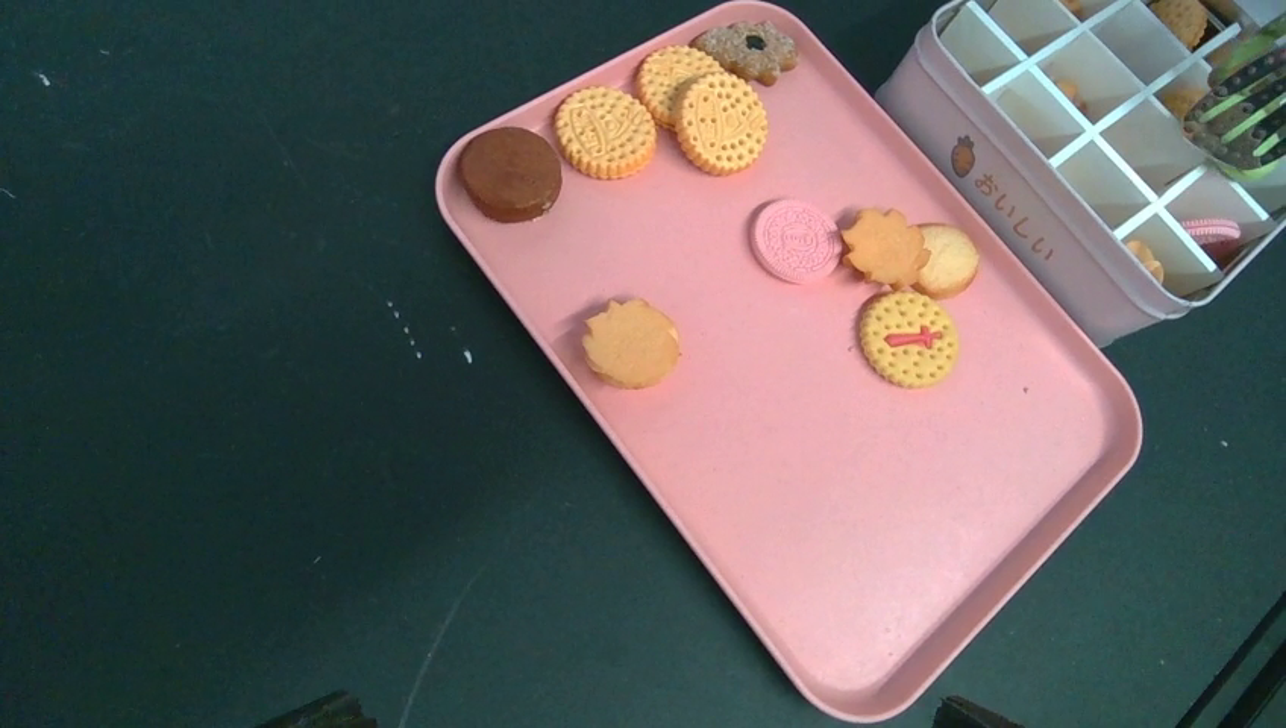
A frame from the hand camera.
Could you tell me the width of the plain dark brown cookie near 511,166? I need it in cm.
4.3cm

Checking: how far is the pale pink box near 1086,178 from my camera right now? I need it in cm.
32.0cm

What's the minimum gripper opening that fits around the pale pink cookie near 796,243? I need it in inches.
1.7in

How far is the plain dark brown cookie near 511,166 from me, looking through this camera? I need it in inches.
11.5in

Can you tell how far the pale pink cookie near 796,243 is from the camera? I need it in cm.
31.7cm

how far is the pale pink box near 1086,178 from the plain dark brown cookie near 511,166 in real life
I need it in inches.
10.9in

